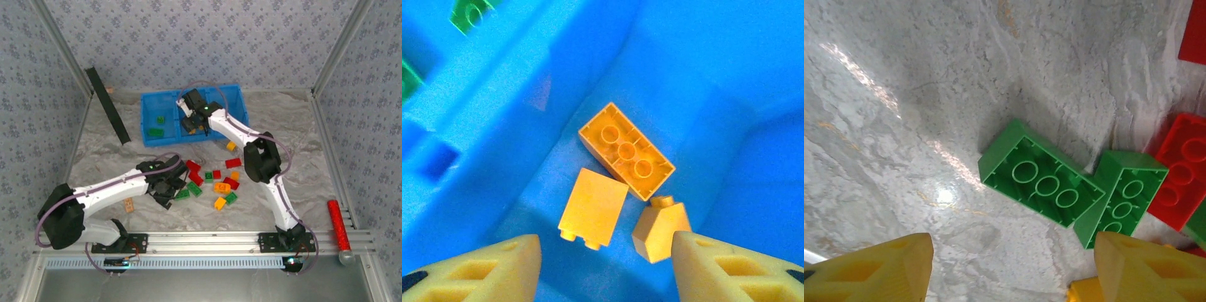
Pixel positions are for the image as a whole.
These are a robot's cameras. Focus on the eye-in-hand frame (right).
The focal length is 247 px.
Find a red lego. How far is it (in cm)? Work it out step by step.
Location: (1181, 170)
Opposite edges: (1173, 228), (1187, 114)
Apparent span = sqrt((1187 - 1173)^2 + (228 - 114)^2) = 115 px
True span ≈ 6.8 cm
Depth = focal length * true span / apparent span = 247 * 6.8 / 115 = 14.6 cm
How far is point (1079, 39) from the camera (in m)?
0.115
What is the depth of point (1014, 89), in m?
0.121
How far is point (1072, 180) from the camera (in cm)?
13.6
